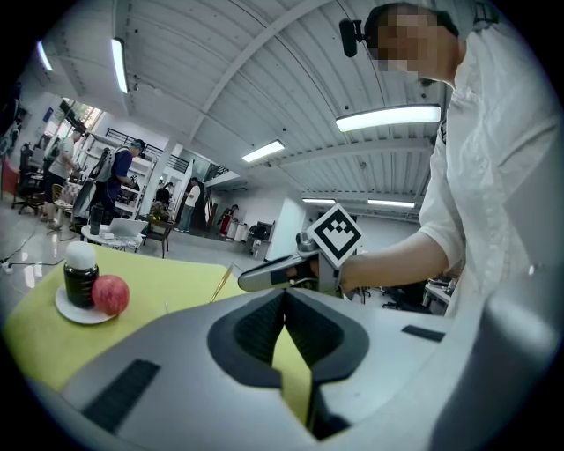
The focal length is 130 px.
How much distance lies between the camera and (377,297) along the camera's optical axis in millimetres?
2752

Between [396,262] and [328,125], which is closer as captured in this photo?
[396,262]

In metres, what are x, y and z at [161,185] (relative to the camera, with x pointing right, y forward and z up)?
(-4.952, 4.218, 1.596)

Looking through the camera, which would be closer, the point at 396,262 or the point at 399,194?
the point at 396,262

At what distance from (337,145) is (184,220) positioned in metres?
3.82

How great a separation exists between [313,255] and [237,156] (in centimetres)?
376.3

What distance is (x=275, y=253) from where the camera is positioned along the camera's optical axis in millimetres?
4024

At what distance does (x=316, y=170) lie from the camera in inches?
115.04

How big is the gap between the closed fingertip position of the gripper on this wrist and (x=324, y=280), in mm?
75

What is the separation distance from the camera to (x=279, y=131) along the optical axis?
205.6 centimetres

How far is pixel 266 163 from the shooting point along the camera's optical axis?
308.2 centimetres

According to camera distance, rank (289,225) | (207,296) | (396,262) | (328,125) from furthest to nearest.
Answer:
(289,225), (328,125), (207,296), (396,262)

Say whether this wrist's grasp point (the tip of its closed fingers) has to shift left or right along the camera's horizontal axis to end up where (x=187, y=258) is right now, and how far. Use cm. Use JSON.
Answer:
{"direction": "left", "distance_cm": 194.1}

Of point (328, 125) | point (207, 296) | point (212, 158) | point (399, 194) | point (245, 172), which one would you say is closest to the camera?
point (207, 296)

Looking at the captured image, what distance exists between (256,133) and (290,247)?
10.978ft

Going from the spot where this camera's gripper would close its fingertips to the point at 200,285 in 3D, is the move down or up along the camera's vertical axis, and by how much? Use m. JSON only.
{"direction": "down", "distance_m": 0.151}

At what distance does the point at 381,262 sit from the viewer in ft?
0.59

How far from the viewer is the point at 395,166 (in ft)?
6.27

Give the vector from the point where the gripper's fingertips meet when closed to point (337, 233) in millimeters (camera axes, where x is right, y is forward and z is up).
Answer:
(68, 65, 40)

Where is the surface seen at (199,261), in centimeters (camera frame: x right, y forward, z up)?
(-172.8, 245.1, -76.7)

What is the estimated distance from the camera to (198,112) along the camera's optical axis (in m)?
1.57

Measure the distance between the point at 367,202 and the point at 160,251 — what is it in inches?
202.48

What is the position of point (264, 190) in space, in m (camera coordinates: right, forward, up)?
(-0.623, 4.486, 1.165)

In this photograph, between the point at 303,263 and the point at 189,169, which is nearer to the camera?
the point at 303,263

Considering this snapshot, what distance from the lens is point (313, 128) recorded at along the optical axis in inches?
70.61

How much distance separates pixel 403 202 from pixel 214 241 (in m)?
5.03

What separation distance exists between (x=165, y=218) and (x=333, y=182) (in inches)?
148.92
